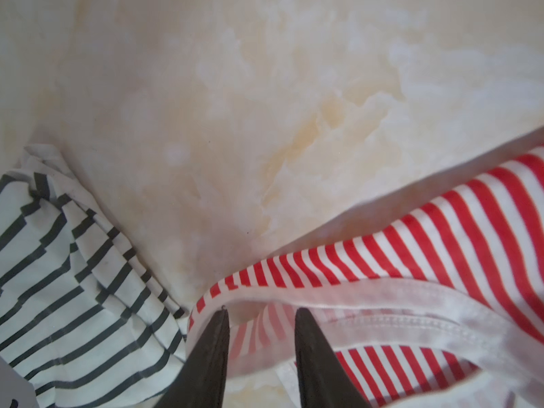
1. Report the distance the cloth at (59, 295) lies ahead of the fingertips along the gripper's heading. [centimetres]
The cloth at (59, 295) is 5.3 cm ahead.
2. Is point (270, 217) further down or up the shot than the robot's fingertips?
In the shot, point (270, 217) appears further up.
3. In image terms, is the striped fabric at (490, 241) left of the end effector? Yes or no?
No.
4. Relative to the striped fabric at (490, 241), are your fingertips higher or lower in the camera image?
In the camera image, the fingertips appear lower than the striped fabric at (490, 241).
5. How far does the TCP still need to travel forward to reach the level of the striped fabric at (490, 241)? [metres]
The striped fabric at (490, 241) is 0.015 m ahead.
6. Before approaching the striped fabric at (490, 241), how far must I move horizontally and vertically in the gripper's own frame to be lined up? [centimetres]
Move the gripper 9.9 cm to the right and 3.0 cm up.
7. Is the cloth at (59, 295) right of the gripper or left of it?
Left, that's it.
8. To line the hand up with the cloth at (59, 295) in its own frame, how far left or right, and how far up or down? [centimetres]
To line the gripper up with the cloth at (59, 295) in its own frame, it should move 13.5 cm to the left and 3.9 cm down.
